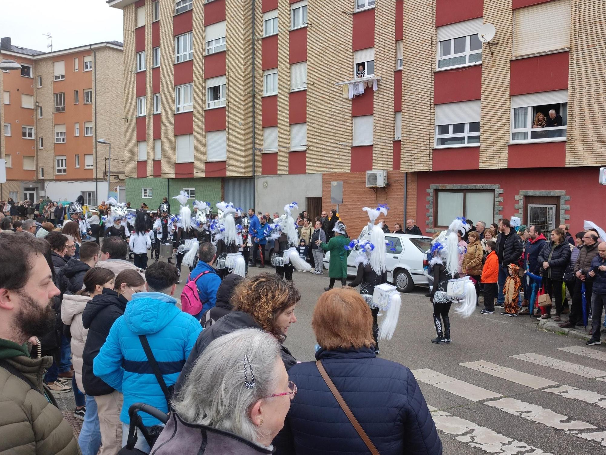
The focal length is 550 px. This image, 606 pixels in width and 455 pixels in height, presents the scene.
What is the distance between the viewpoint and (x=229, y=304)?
4.76 metres

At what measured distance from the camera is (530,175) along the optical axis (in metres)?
18.4

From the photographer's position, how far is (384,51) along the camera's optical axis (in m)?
22.9

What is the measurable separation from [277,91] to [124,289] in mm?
24751

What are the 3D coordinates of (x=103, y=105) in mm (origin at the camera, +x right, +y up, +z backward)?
(-16671, 10157, -45656)

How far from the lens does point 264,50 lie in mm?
28688

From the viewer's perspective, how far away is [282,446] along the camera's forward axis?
2.77 metres

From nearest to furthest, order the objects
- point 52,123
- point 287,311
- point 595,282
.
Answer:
point 287,311
point 595,282
point 52,123

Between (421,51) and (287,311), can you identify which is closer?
(287,311)

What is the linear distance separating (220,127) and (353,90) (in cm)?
940

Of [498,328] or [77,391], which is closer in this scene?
[77,391]

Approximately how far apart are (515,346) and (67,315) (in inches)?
293

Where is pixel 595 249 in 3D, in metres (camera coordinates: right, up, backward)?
(5.44, -0.41, -10.15)

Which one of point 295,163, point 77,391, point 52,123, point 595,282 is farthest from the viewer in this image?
point 52,123

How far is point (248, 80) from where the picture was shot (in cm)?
2922

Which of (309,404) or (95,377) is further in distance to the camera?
(95,377)

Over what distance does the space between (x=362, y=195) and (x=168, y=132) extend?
1516 centimetres

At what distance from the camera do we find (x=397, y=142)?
22.7 m

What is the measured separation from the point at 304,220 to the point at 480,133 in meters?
7.00

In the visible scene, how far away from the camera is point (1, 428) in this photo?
162 cm

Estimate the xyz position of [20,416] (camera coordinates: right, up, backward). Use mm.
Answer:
(-868, -581, -1679)

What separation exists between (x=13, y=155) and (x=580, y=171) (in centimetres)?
4879

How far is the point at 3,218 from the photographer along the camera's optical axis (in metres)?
11.4
